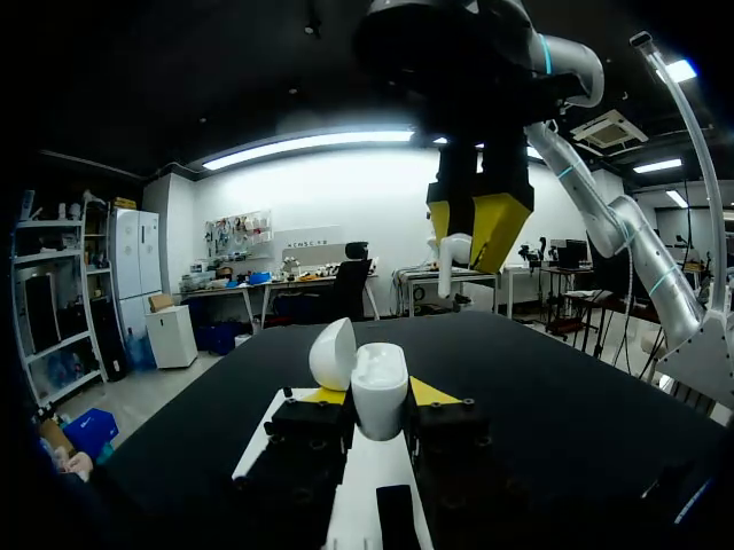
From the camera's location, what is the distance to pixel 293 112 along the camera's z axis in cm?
233.8

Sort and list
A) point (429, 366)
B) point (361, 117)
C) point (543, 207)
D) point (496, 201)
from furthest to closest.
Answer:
point (543, 207)
point (361, 117)
point (429, 366)
point (496, 201)

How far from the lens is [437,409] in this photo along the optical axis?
0.251 ft

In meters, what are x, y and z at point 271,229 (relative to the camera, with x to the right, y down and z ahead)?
(-1.512, -0.792, 2.942)

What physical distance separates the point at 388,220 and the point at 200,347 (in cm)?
290.5

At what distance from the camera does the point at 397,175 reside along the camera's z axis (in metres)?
2.984

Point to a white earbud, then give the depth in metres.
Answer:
[453,251], 0.112 metres

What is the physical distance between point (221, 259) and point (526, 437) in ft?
12.167

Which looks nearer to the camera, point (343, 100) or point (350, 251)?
point (350, 251)

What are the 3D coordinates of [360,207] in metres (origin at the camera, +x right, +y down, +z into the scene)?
(-0.298, -1.040, 2.993)

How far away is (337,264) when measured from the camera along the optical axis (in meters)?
2.989

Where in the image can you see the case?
(380,384)

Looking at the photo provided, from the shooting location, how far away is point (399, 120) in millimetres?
2562

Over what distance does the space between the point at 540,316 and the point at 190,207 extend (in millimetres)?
5573

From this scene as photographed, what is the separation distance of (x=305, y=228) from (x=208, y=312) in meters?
1.867

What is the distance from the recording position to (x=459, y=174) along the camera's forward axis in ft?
0.411

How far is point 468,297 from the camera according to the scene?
3.097 m

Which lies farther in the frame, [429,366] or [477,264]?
[429,366]

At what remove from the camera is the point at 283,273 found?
9.494 ft
